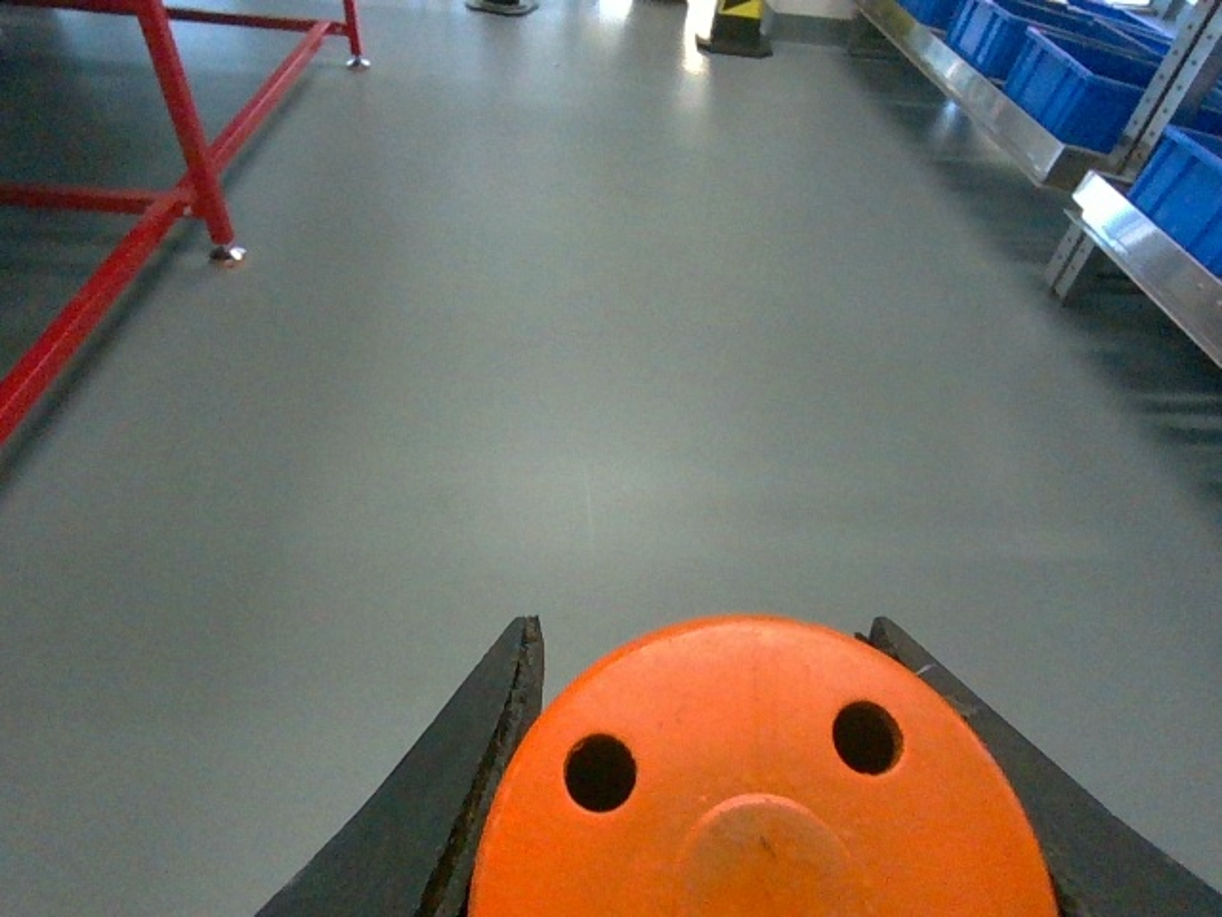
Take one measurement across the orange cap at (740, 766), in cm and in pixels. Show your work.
True size ≈ 4.3 cm
Endpoints: (510, 766), (995, 766)
Size in the image = 995 - 510 = 485 px
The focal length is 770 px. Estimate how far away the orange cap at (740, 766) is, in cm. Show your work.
Distance = focal length × true size / size in the image = 770 × 4.3 / 485 = 6.8 cm
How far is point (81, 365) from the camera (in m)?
1.539
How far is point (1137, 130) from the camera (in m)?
1.833
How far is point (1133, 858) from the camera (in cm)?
6.5
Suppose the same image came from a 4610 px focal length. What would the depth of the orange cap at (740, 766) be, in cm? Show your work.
Distance = focal length × true size / size in the image = 4610 × 4.3 / 485 = 40.9 cm
